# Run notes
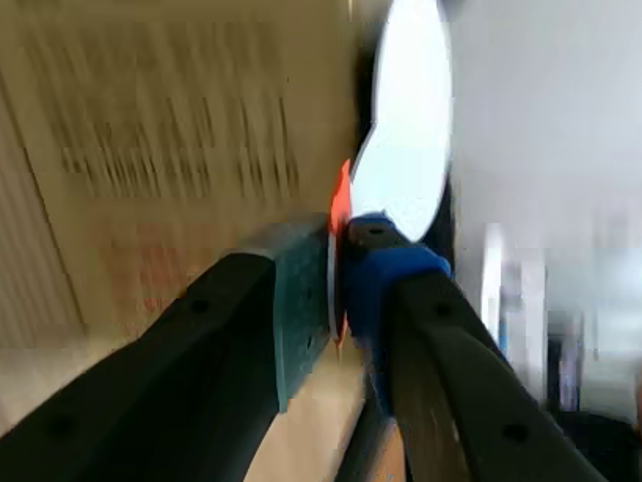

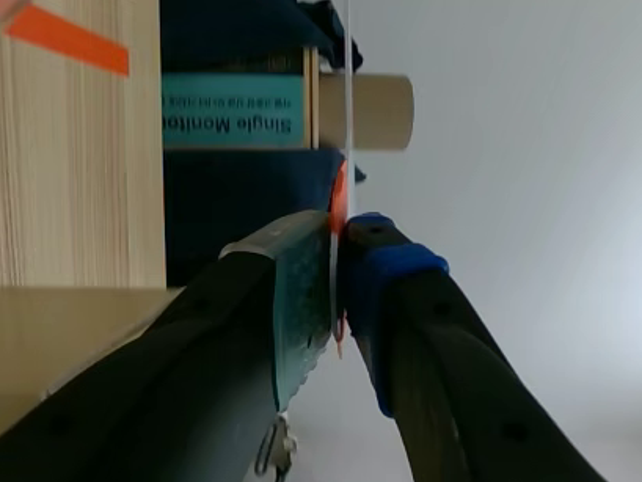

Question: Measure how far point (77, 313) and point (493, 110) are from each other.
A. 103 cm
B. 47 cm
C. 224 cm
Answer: A

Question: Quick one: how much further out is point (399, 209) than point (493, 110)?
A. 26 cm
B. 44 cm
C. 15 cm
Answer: A

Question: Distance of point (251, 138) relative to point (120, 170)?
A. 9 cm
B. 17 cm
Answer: B

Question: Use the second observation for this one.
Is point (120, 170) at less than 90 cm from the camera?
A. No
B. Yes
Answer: B

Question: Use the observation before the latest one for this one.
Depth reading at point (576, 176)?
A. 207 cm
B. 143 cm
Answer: A

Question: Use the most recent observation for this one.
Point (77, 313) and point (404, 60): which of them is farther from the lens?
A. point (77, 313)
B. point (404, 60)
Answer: B

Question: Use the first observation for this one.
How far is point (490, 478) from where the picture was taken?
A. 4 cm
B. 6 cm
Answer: B

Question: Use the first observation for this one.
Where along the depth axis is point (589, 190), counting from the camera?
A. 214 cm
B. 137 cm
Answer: A

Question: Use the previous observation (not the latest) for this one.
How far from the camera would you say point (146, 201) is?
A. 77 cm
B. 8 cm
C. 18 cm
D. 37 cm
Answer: C

